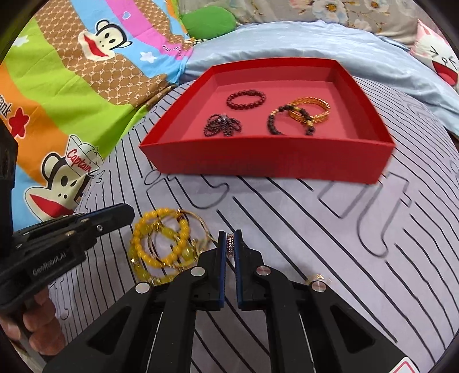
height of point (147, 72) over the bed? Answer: 64 mm
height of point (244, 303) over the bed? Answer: 53 mm
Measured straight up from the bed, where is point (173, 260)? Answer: 0 mm
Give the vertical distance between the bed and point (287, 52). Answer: 18 mm
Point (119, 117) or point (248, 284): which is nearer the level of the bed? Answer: Point (119, 117)
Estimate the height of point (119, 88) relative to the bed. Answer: 78 mm
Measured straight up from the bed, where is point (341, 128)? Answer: 0 mm
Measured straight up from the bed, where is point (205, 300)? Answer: 61 mm
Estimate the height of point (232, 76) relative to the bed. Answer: 16 mm
